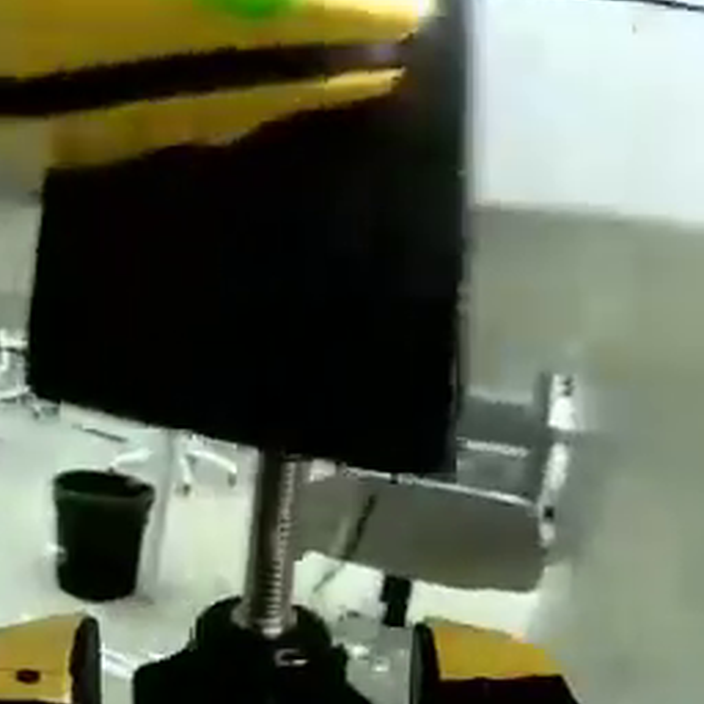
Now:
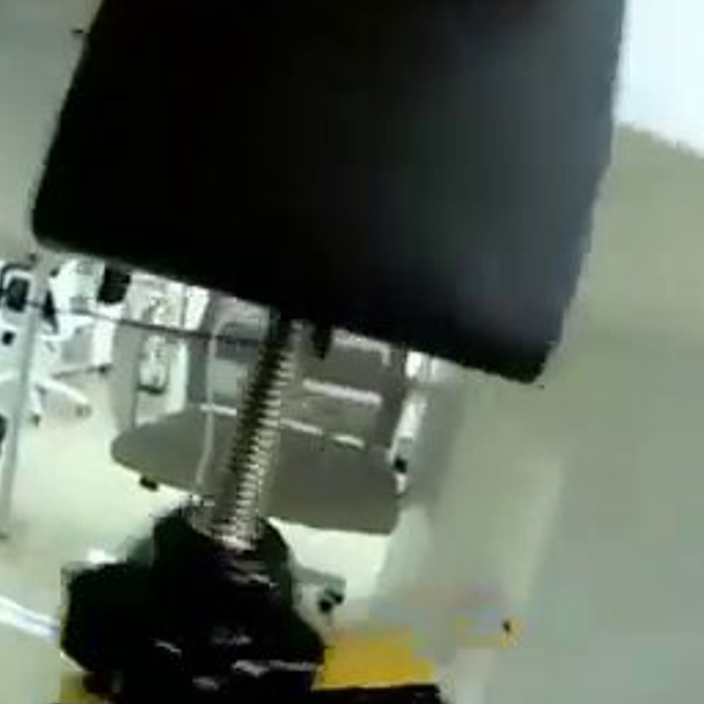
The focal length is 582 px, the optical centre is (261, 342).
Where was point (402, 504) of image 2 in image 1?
[547, 558]
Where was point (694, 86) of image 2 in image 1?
[628, 148]
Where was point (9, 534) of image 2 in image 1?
[155, 599]
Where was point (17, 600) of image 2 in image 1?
hidden
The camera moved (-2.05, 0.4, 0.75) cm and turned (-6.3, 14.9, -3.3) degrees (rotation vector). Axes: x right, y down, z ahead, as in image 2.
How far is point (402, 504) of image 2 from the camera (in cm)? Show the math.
Match in image 1: (547, 558)
Lens distortion: too large to triangulate
Depth ≈ 92.6 cm
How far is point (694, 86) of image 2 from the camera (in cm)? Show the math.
Match in image 1: (628, 148)
Lens distortion: too large to triangulate
Depth ≈ 4.2 cm
